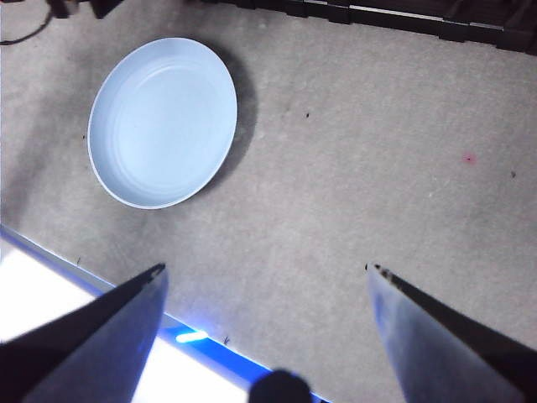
- How far forward of the tool tip is the blue plate @ x=163, y=122, along the tool axis? Roughly is fine.
- It's 13 in.
